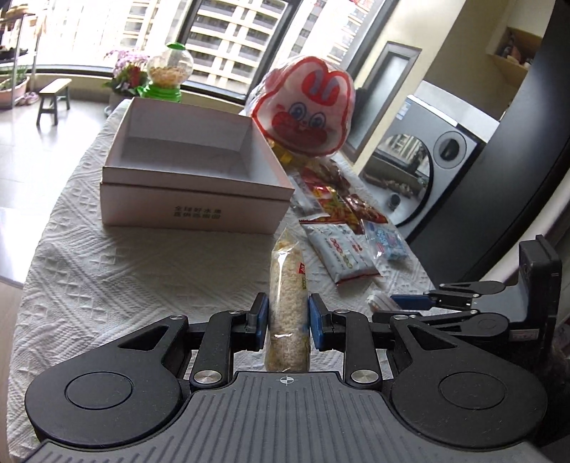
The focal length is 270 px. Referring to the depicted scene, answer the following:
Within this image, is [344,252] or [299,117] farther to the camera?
[299,117]

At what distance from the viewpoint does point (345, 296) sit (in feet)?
0.977

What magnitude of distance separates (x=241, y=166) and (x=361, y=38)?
207.4cm

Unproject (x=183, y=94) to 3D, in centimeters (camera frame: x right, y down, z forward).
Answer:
(-76.0, -105.6, 168.8)

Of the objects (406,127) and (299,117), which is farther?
(406,127)

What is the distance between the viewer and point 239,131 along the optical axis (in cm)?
40.5

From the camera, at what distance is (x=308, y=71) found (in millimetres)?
432

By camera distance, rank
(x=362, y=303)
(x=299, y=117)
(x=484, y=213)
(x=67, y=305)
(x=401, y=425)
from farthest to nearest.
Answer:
(x=484, y=213) → (x=299, y=117) → (x=362, y=303) → (x=67, y=305) → (x=401, y=425)

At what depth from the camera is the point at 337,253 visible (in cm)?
31.8

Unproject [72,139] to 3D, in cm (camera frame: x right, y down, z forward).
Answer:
(-119.5, -54.2, 106.6)

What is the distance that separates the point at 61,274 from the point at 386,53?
2.119 m

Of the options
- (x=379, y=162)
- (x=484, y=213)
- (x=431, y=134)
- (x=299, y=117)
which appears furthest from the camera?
(x=379, y=162)

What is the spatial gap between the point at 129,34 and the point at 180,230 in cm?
214.5

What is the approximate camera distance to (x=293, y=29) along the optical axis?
1572 millimetres

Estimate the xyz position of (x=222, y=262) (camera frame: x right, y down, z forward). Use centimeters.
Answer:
(-6.2, 2.7, 25.8)

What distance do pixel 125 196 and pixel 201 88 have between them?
6.354 feet

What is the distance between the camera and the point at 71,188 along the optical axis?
223 mm

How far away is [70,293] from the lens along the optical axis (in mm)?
159

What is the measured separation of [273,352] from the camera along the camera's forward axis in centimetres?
11.1

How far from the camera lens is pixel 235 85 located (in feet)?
6.098

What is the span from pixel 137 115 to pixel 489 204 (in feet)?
3.638

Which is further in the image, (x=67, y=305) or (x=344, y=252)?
(x=344, y=252)

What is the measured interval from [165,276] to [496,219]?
1.051 meters
